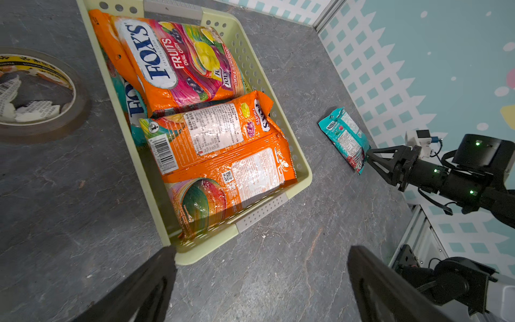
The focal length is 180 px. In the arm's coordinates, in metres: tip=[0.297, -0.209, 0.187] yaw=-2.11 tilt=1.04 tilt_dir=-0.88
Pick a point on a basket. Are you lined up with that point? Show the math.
Basket: pixel (192, 249)
Where the gripper would land, going straight down: (210, 256)
Offset right in the picture ≈ -0.017 m
Offset up in the picture ≈ 0.005 m
Picture right, in the arm's axes = (cos(yaw), sin(yaw)) = (cos(-2.11), sin(-2.11)) = (-0.513, -0.858)
Picture up, in the arm's axes = (-sin(yaw), cos(yaw)) = (0.858, -0.513)
Move = offset right · picture right + offset up · picture up = -0.017 · (-0.513, -0.858) + 0.005 · (0.858, -0.513) = (0.013, 0.012) m
Goal = tip + move = (0.297, -0.209) + (0.013, 0.012) = (0.310, -0.197) m
Length of the move = √(0.013² + 0.012²) = 0.018 m
Lined up (within 0.02 m)? 0.018 < 0.02, so yes
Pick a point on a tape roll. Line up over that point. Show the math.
Tape roll: pixel (49, 130)
Where the gripper would land, going straight down: (210, 256)
Offset right in the picture ≈ -0.168 m
Offset up in the picture ≈ 0.109 m
Picture right, in the arm's axes = (cos(yaw), sin(yaw)) = (cos(-2.11), sin(-2.11)) = (-0.513, -0.858)
Picture up, in the arm's axes = (-sin(yaw), cos(yaw)) = (0.858, -0.513)
Move = offset right · picture right + offset up · picture up = -0.168 · (-0.513, -0.858) + 0.109 · (0.858, -0.513) = (0.180, 0.088) m
Goal = tip + move = (0.297, -0.209) + (0.180, 0.088) = (0.477, -0.121) m
Length of the move = √(0.180² + 0.088²) = 0.200 m
Lined up already (within 0.02 m)? 0.200 ≥ 0.02, so no
